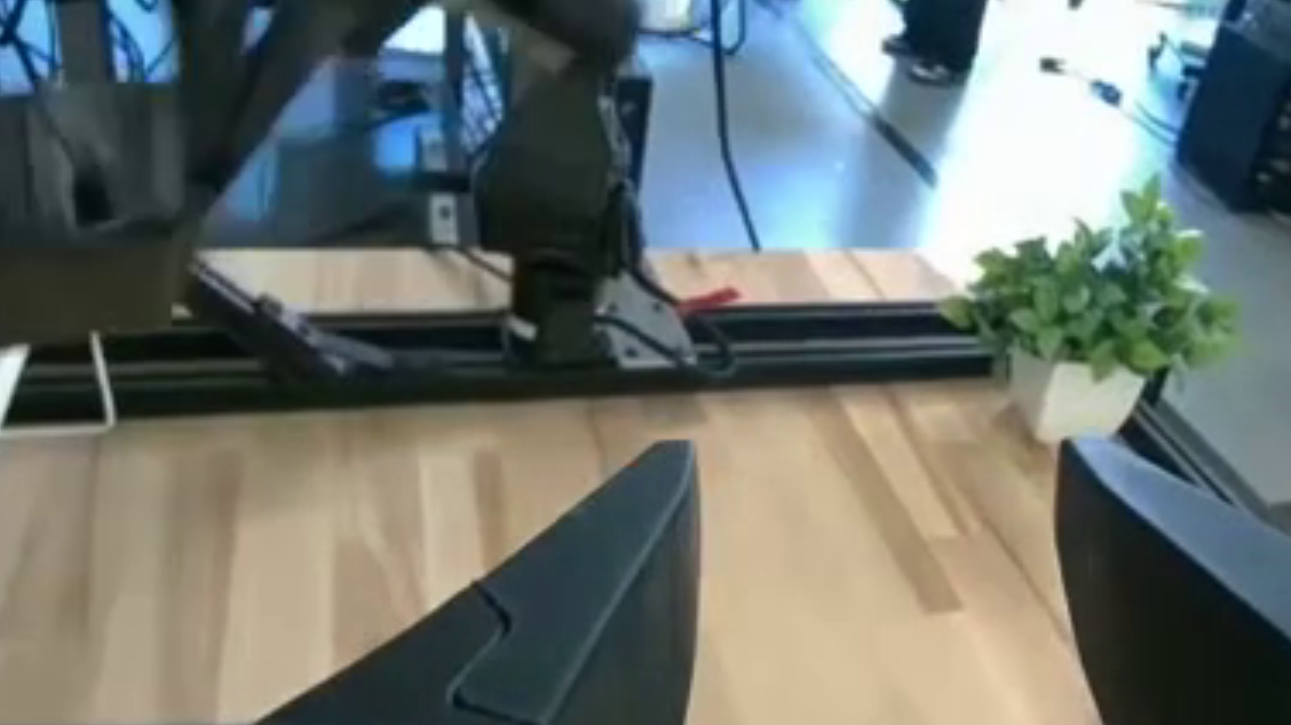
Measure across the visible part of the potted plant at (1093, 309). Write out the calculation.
Real size ≈ 14.6 cm
Edge pixels: (1009, 372), (1197, 233)
Size in pixels = √((1197 − 1009)² + (372 − 233)²) = 234 px
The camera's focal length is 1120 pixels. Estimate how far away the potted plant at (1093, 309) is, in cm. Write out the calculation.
Distance from the camera = focal length × real size ÷ size in pixels = 1120 × 14.6 ÷ 234 = 69.9 cm
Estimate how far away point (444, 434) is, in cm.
63.1
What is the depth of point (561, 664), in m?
0.064
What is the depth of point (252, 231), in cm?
216.5
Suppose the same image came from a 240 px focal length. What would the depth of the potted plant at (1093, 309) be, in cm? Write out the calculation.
Distance from the camera = focal length × real size ÷ size in pixels = 240 × 14.6 ÷ 234 = 15.0 cm
